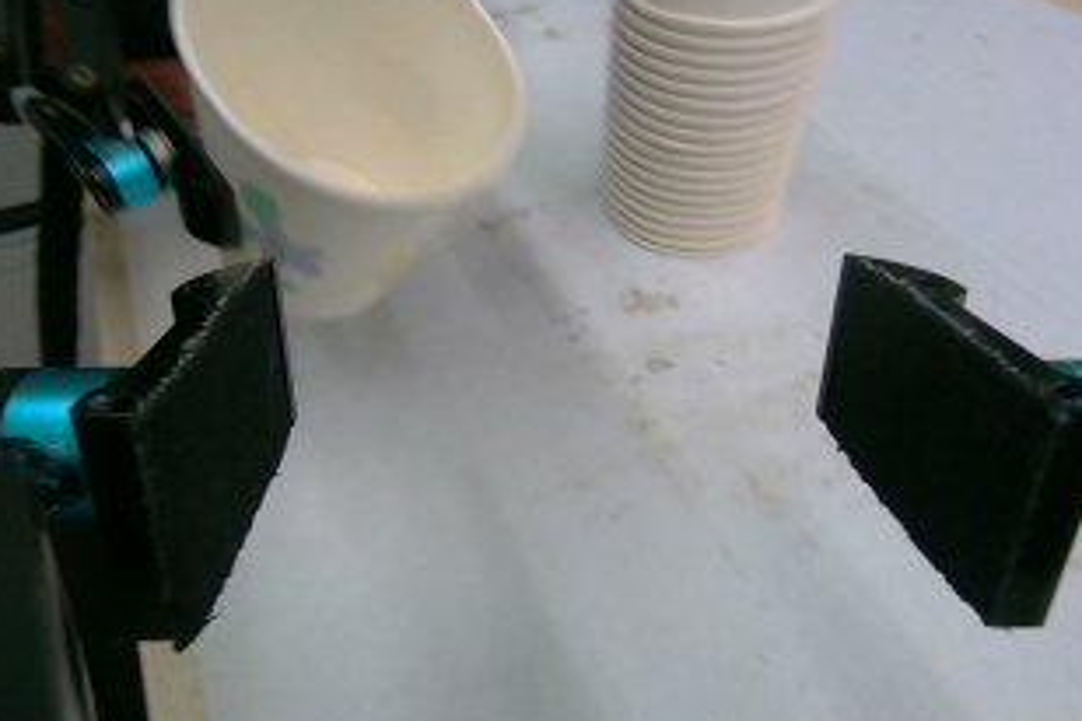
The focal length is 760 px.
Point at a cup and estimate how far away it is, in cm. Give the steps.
Pixel: (358, 120)
Endpoints: (212, 154), (491, 23)
Apparent size = sqrt((491 - 212)^2 + (154 - 23)^2) = 308 px
Real size: about 7.2 cm
Distance from the camera = focal length * real size / apparent size = 760 * 7.2 / 308 = 17.8 cm
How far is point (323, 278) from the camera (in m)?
0.181
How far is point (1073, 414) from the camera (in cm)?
6.8
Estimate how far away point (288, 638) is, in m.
0.202
